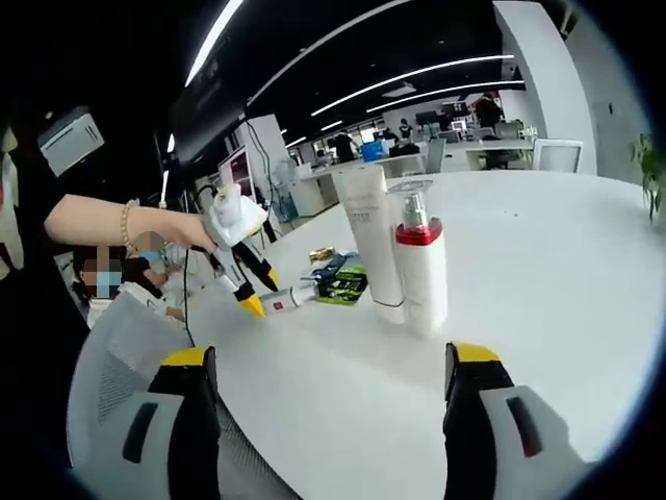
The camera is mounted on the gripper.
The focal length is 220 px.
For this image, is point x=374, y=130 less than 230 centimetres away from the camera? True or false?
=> false
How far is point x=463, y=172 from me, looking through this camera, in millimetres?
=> 875 millimetres
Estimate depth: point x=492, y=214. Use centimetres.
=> 42.2 centimetres
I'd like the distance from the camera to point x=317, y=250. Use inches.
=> 22.0 inches
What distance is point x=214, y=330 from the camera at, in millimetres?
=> 366 millimetres
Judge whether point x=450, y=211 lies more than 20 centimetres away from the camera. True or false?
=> true
